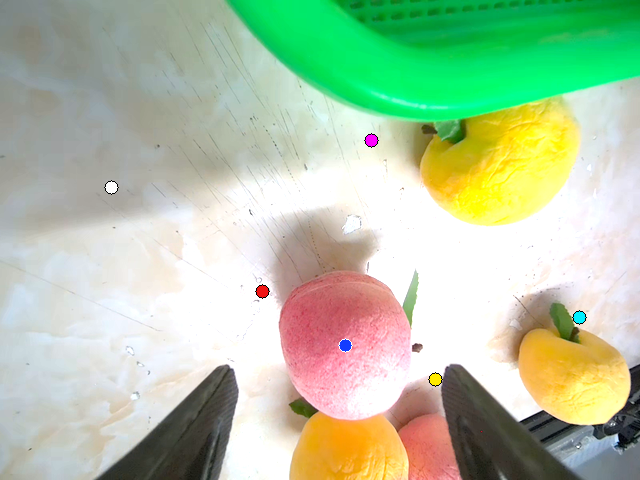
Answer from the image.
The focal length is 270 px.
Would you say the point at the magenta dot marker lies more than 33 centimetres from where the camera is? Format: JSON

{"estimate": false}

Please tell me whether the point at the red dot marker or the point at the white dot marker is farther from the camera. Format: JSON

{"estimate": "point at the red dot marker"}

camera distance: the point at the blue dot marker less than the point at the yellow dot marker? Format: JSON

{"estimate": true}

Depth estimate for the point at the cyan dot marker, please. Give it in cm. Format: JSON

{"estimate_cm": 27.5}

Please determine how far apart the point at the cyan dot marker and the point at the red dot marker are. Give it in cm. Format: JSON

{"estimate_cm": 33.6}

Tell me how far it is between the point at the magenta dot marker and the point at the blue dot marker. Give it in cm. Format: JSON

{"estimate_cm": 11.3}

